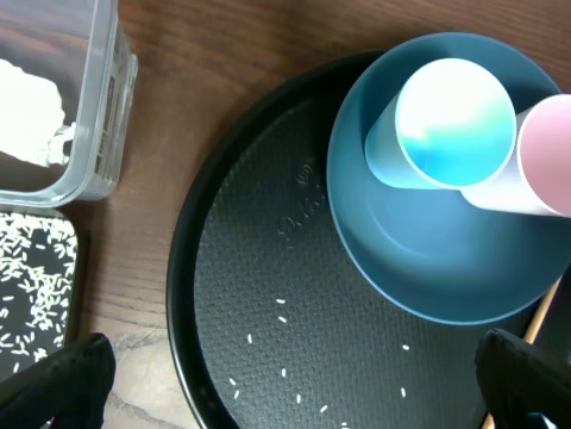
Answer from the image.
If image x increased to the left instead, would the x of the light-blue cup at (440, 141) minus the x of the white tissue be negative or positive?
Negative.
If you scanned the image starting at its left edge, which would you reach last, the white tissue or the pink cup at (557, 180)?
The pink cup.
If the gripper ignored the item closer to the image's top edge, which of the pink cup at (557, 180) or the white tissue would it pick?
The pink cup.
